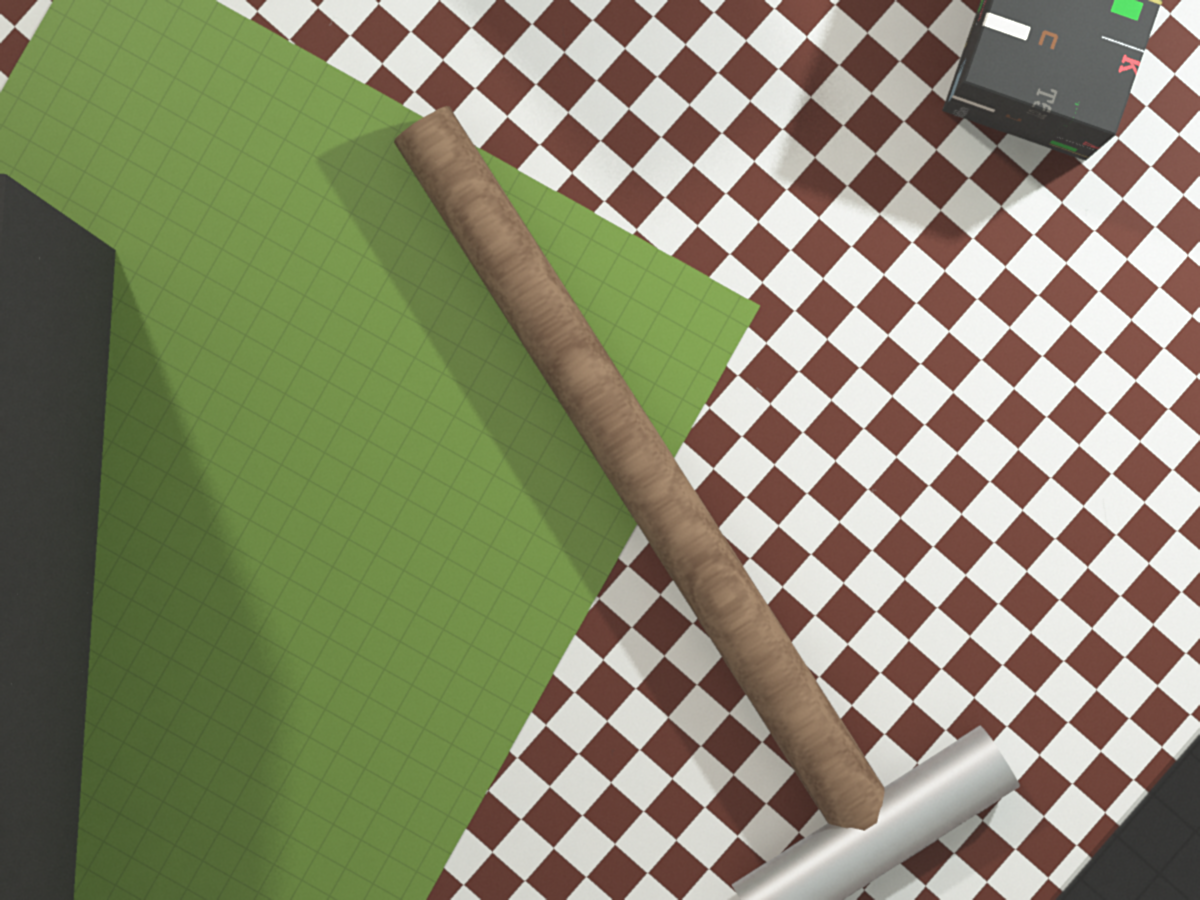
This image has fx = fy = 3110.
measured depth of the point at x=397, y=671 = 46.2 inches
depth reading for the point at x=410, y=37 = 46.6 inches
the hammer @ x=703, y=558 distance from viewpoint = 45.3 inches
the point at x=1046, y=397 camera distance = 46.4 inches
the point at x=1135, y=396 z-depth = 46.4 inches
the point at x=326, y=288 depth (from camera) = 46.4 inches
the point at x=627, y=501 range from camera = 45.6 inches
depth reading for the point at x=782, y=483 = 46.3 inches
